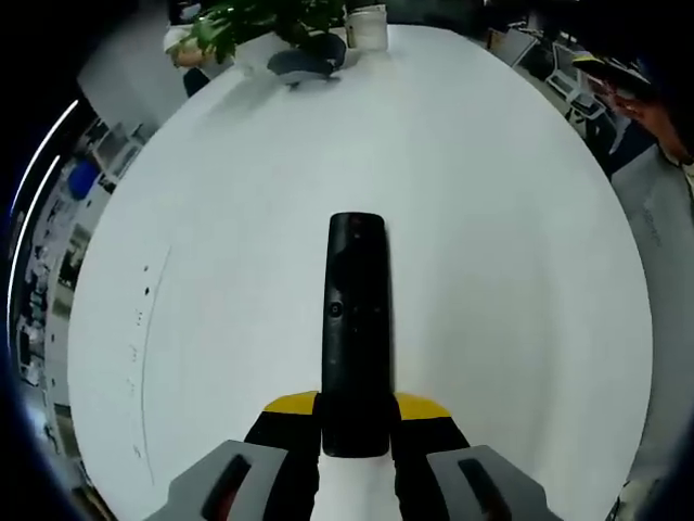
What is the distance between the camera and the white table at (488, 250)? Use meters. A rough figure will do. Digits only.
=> 0.15
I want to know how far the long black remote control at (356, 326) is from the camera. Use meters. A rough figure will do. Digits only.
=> 0.13
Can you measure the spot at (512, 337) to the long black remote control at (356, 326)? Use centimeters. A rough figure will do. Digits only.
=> 10
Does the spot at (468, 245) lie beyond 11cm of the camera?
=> yep
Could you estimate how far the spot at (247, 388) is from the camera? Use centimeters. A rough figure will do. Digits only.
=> 14
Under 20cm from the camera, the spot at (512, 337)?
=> yep
